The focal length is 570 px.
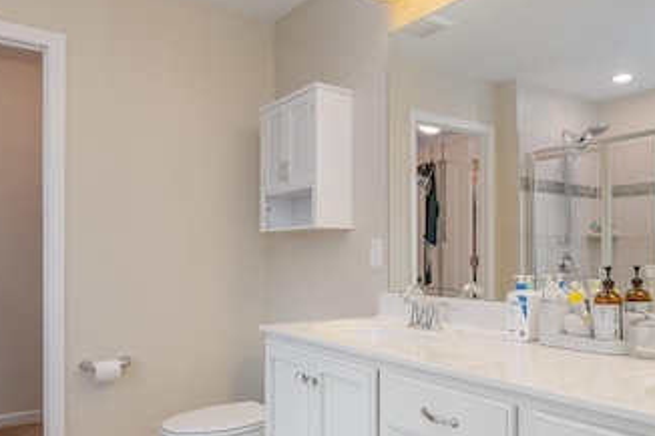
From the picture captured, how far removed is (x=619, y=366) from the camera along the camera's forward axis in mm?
1275

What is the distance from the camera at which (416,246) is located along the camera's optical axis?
2290 millimetres

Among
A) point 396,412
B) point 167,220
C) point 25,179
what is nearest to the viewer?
point 396,412

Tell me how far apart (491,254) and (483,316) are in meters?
0.23

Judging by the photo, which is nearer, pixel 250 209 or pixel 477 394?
pixel 477 394

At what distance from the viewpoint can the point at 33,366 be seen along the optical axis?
4037 millimetres

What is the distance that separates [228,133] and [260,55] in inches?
19.7

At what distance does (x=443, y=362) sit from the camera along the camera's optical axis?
1.36 metres

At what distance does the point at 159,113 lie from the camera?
298 centimetres

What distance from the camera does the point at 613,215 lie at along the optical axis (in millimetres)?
1586

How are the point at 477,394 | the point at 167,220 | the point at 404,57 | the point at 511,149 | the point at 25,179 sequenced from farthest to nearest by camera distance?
the point at 25,179 > the point at 167,220 > the point at 404,57 > the point at 511,149 > the point at 477,394

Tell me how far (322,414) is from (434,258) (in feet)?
2.59

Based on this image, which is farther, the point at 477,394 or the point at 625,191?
the point at 625,191

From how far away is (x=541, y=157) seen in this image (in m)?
1.78

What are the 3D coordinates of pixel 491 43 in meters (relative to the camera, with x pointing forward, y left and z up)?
(1.99, -0.59, 0.61)

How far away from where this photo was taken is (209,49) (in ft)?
10.3

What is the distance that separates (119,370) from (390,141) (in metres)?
1.61

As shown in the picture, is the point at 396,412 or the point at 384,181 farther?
the point at 384,181

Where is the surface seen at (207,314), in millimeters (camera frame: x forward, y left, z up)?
(3052, 601, -513)

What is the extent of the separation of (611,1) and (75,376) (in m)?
2.60

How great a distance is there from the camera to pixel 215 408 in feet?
8.42

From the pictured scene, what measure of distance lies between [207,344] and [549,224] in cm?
195

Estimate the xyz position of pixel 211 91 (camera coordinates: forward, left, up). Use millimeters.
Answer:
(3133, 574, 647)
